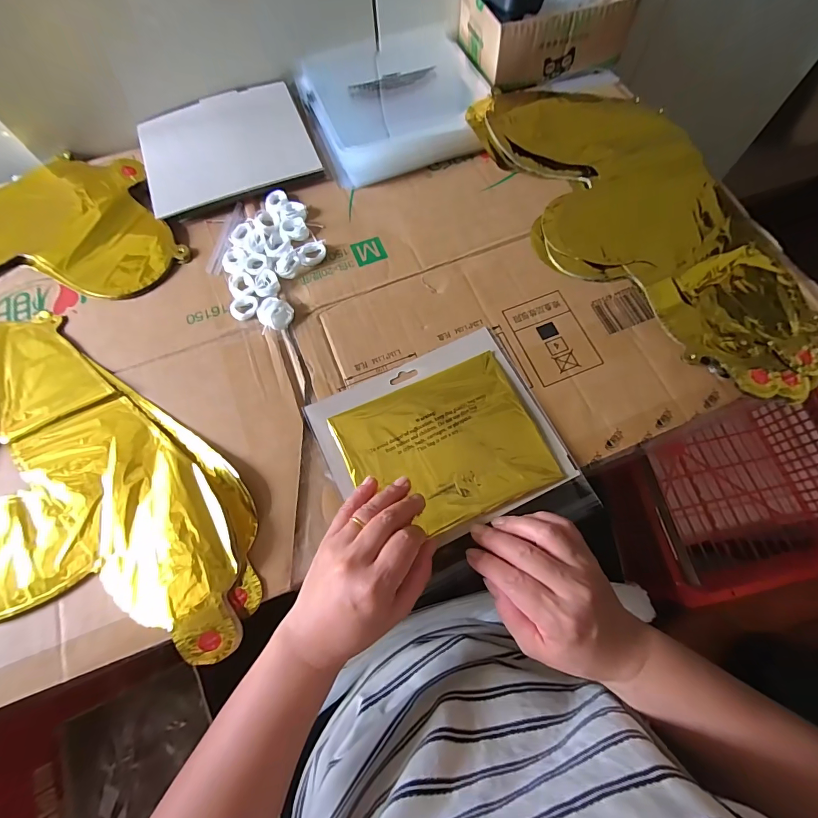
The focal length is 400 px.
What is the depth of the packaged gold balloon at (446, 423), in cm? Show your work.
Endpoints: (340, 494), (540, 405)
Actual size: about 19.7 cm
Apparent size = sqrt((540 - 340)^2 + (494 - 405)^2) = 219 px
Distance from the camera = focal length * actual size / apparent size = 400 * 19.7 / 219 = 36.0 cm
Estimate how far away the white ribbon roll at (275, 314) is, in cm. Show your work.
Endpoints: (256, 312), (294, 312)
Actual size: about 3.8 cm
Apparent size = 294 - 256 = 38 px
Distance from the camera = focal length * actual size / apparent size = 400 * 3.8 / 38 = 40.0 cm
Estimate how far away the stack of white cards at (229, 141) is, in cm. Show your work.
Endpoints: (145, 175), (304, 125)
Actual size: about 19.8 cm
Apparent size = sqrt((304 - 145)^2 + (175 - 125)^2) = 167 px
Distance from the camera = focal length * actual size / apparent size = 400 * 19.8 / 167 = 47.4 cm
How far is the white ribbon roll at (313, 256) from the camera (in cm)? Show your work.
Endpoints: (297, 254), (326, 254)
Actual size: about 3.1 cm
Apparent size = 326 - 297 = 29 px
Distance from the camera = focal length * actual size / apparent size = 400 * 3.1 / 29 = 42.8 cm
